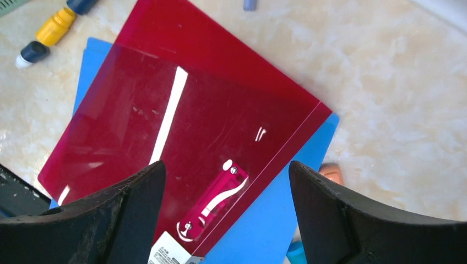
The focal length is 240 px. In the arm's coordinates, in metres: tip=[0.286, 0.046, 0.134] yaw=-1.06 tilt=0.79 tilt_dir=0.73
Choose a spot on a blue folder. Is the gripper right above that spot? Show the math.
Blue folder: pixel (253, 243)
Going straight down, the gripper lands at: (251, 142)
Offset right in the picture ≈ 0.005 m
Offset up in the picture ≈ -0.118 m
Picture right, in the arm's axes = (cos(yaw), sin(yaw)) = (cos(-1.06), sin(-1.06)) = (0.489, -0.872)
Picture up, in the arm's axes = (-sin(yaw), cos(yaw)) = (0.872, 0.489)
Move = offset right · picture right + offset up · picture up = 0.005 · (0.489, -0.872) + (-0.118) · (0.872, 0.489) = (-0.100, -0.062) m
Target = tip + move = (0.286, 0.046) + (-0.100, -0.062) = (0.186, -0.016) m
Distance to move = √((-0.100)² + (-0.062)²) = 0.118 m
Lined up (within 0.02 m)? 0.118 ≥ 0.02, so no
